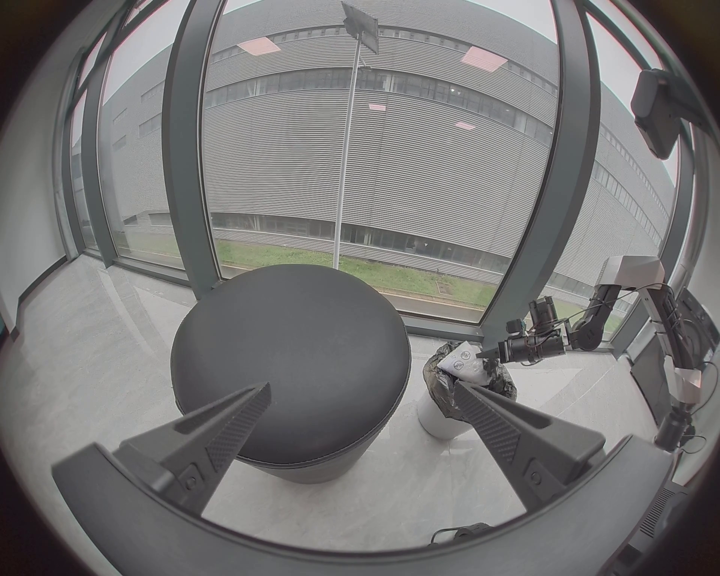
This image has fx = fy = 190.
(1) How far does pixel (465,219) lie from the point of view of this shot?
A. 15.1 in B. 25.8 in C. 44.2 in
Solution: B
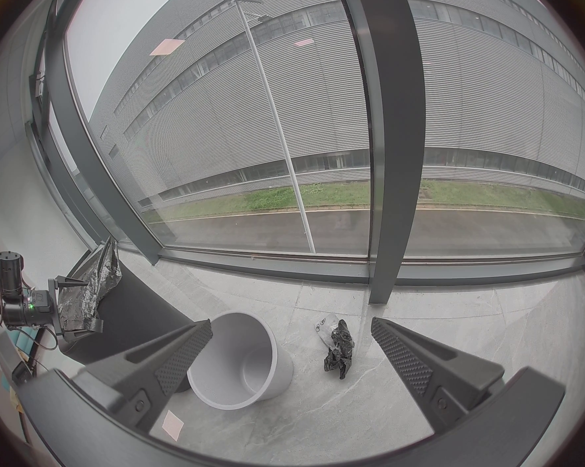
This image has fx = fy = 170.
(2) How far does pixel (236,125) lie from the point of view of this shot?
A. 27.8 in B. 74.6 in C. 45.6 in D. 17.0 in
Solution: D
